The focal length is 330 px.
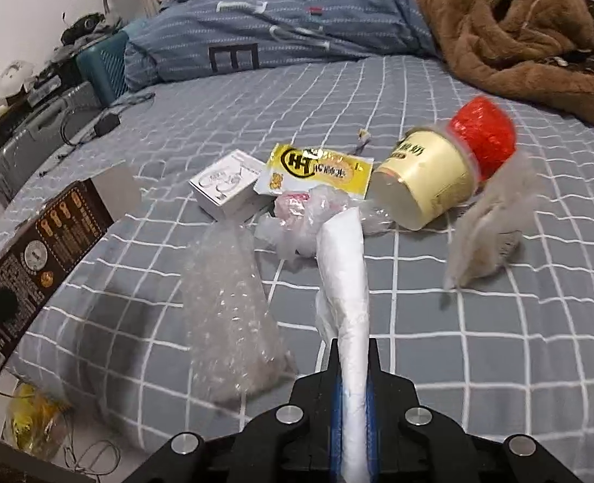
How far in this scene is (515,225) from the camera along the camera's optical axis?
0.202 meters

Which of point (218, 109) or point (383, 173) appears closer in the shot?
point (383, 173)

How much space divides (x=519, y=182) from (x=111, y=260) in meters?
0.393

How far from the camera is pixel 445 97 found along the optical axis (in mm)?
525

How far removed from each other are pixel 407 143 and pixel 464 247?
113 mm

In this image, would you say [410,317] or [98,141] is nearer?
[410,317]

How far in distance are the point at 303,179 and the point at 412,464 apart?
306mm

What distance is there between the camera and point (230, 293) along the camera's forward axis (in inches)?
9.64

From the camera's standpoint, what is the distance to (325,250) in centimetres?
13.7

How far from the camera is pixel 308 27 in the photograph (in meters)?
0.738

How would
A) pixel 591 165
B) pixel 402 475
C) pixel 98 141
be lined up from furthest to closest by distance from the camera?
pixel 98 141
pixel 591 165
pixel 402 475

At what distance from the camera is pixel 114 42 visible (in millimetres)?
943

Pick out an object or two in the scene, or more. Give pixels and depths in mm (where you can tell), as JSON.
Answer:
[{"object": "blue duvet", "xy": [283, 24], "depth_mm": 748}, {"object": "crumpled pink-and-clear wrapper", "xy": [302, 214]}, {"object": "clear plastic bag", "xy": [492, 225]}, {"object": "yellow snack packet", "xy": [318, 168], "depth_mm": 351}, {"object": "rolled white tissue", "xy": [348, 284], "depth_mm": 125}, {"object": "cream yogurt tub", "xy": [430, 176], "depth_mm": 249}]

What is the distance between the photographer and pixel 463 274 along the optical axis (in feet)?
0.705

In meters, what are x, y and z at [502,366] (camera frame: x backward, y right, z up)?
(-0.178, 0.133, -0.082)

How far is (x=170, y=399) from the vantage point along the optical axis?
0.224 metres

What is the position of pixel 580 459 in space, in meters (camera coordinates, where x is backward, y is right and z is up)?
(-0.127, 0.186, -0.149)

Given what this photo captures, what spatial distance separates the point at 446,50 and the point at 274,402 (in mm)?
742
